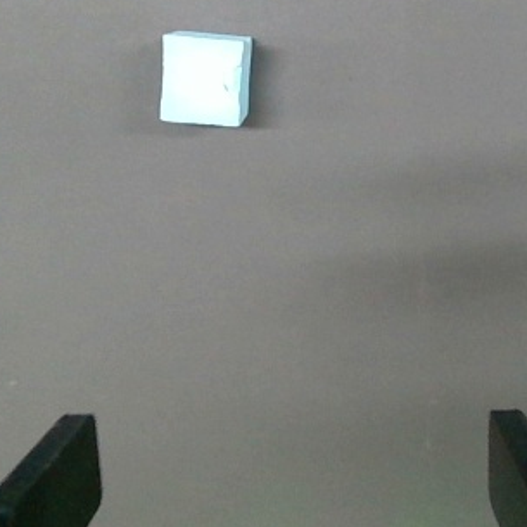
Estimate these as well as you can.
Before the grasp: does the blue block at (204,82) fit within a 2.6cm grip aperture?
no
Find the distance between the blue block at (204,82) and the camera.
It's 0.482m away.
